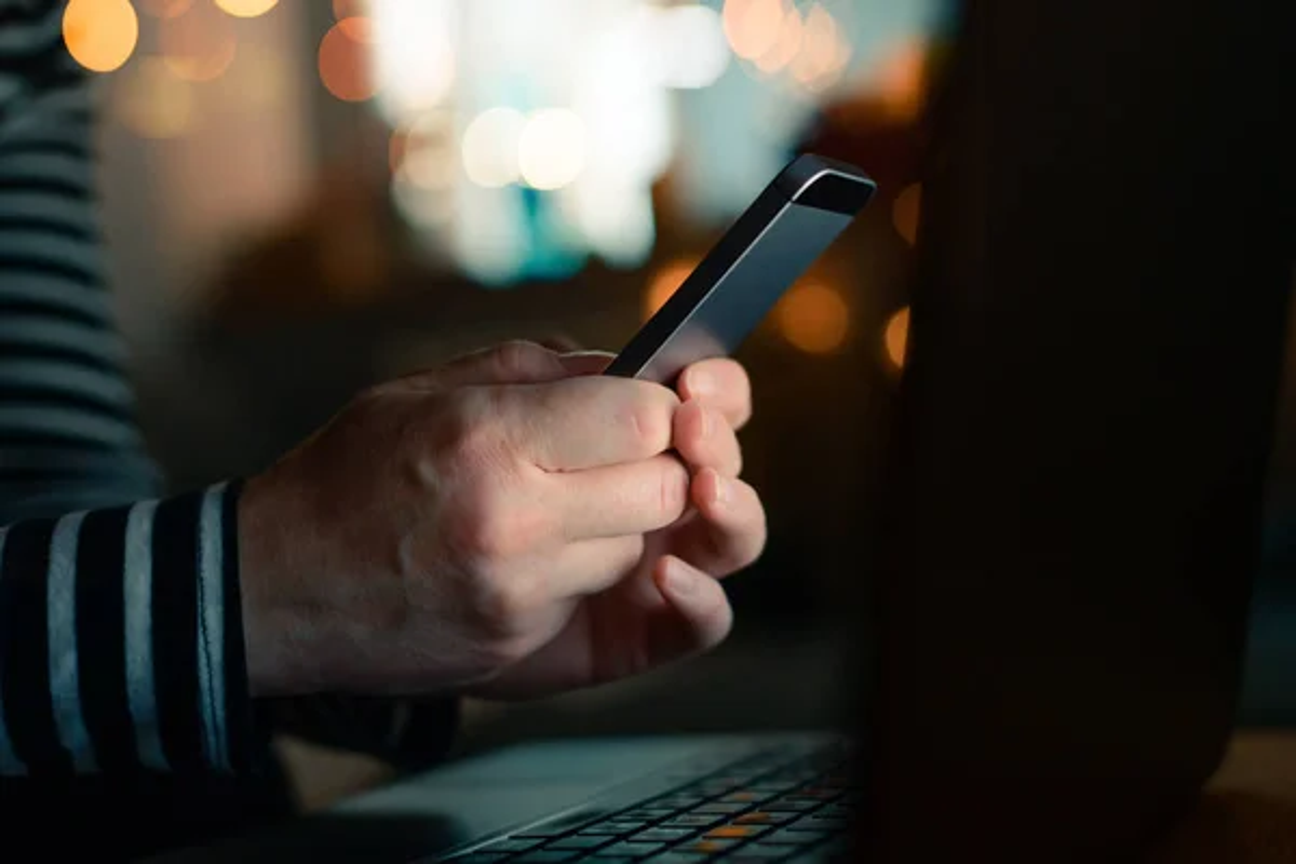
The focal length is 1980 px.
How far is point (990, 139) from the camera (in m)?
0.360
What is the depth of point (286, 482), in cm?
52.7
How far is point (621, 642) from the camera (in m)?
0.627
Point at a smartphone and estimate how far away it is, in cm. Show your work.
Pixel: (748, 268)
Edges: (621, 376), (854, 167)
Span in the image = √((854 − 621)² + (376 − 167)²) = 313 px
Physical span ≈ 8.2 cm
Depth = focal length × physical span ÷ span in the image = 1980 × 8.2 ÷ 313 = 51.9 cm
